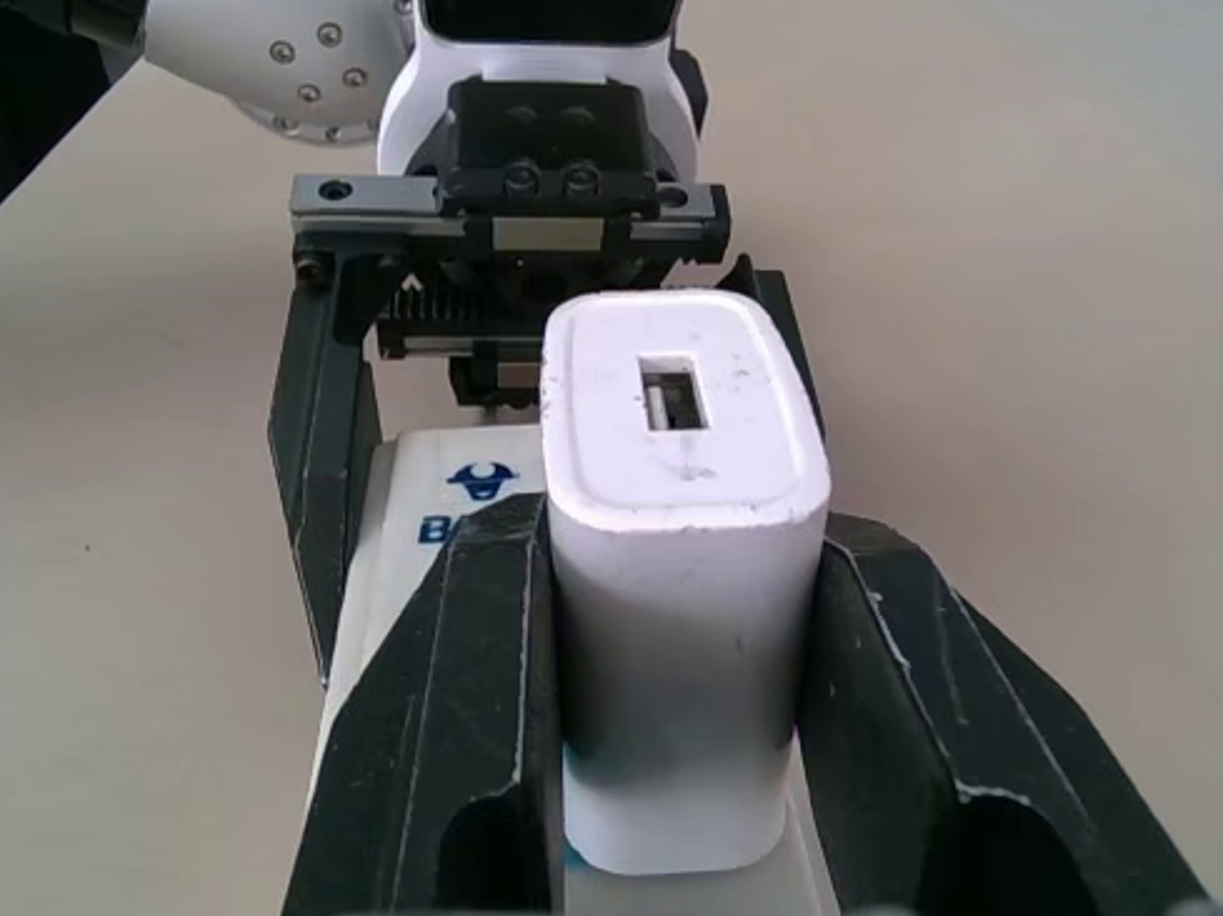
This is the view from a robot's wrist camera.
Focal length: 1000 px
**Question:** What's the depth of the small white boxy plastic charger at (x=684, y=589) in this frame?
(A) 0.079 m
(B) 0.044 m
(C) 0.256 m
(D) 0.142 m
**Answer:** (A)

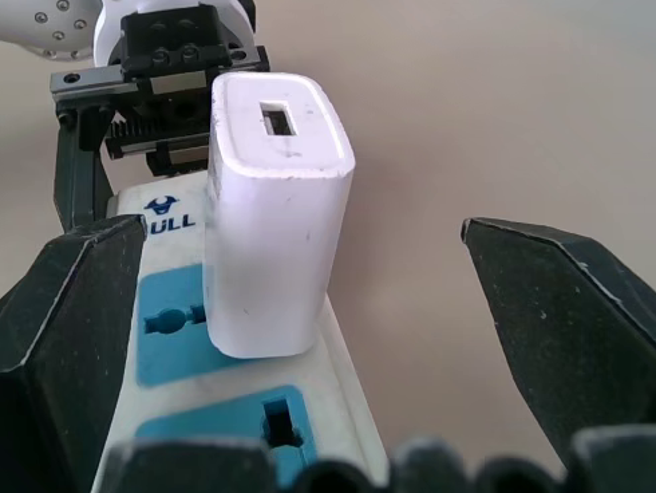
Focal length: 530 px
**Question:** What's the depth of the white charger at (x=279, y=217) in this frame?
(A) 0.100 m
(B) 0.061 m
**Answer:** (A)

